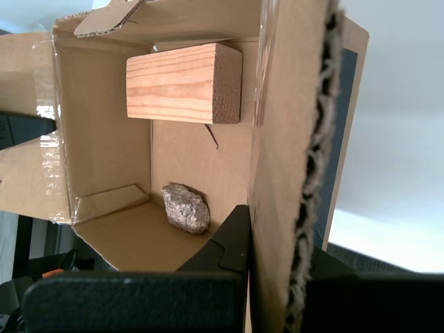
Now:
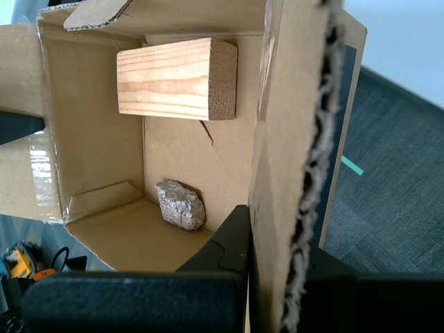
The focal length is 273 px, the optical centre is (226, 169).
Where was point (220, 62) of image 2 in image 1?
[224, 67]
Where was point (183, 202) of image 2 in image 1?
[188, 206]
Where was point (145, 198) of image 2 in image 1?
[151, 202]
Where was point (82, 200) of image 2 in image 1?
[90, 201]
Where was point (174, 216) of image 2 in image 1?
[179, 219]
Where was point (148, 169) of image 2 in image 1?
[155, 173]
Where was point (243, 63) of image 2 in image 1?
[247, 68]
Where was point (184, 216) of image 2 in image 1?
[188, 220]
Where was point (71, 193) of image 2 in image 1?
[79, 194]
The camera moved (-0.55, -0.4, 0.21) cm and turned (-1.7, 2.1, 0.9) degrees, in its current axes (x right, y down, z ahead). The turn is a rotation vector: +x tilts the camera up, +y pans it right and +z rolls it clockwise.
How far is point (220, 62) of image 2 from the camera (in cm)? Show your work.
Match in image 1: (224, 67)
Lens distortion: small
Without the rotation = (224, 67) rotated by (1.7, -2.1, -0.9) degrees = (212, 58)
Shift in x = 212 - 220 = -8 px, too small to triangulate
Depth by eye ≈ 20.2 cm
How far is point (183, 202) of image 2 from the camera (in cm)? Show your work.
Match in image 1: (188, 206)
Lens distortion: small
Without the rotation = (188, 206) rotated by (1.7, -2.1, -0.9) degrees = (178, 199)
Shift in x = 178 - 183 = -5 px, too small to triangulate
Depth by eye ≈ 27.8 cm
